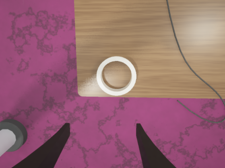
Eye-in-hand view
How far should you strafe to line up with the roll of tape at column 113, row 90? [centimetres] Answer: right: 0.5
After going 12 cm forward, am I still short of the roll of tape? (Y/N) Answer: Y.
